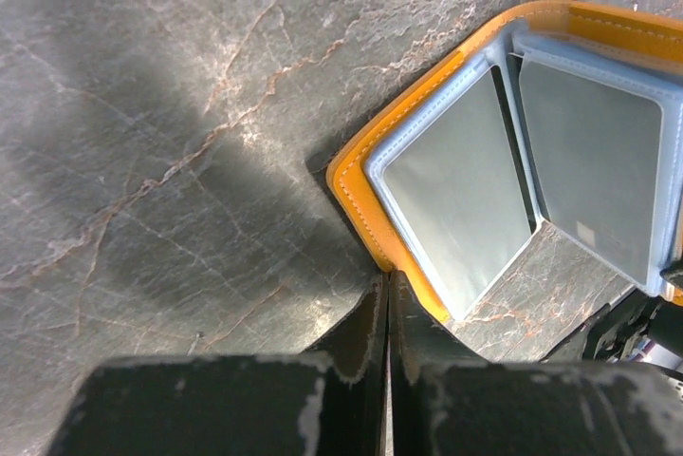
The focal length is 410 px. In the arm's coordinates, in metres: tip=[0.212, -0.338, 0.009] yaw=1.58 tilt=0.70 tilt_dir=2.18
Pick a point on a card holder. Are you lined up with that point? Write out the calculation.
Card holder: pixel (631, 37)
Where the gripper would land, going straight down: (383, 276)
Error right in the image ≈ 0.050 m
Error up in the image ≈ 0.081 m
Image right, in the arm's axes = (cos(yaw), sin(yaw)) = (cos(1.58), sin(1.58)) = (-0.009, 1.000)
Image up, in the arm's axes = (-sin(yaw), cos(yaw)) = (-1.000, -0.009)
Move = error right × image right + error up × image up = 0.050 × (-0.009, 1.000) + 0.081 × (-1.000, -0.009) = (-0.081, 0.049) m
Target = tip + move = (0.212, -0.338) + (-0.081, 0.049) = (0.131, -0.289) m
Length of the move = √((-0.081)² + 0.049²) = 0.095 m
Lined up (within 0.02 m)? 0.095 ≥ 0.02, so no
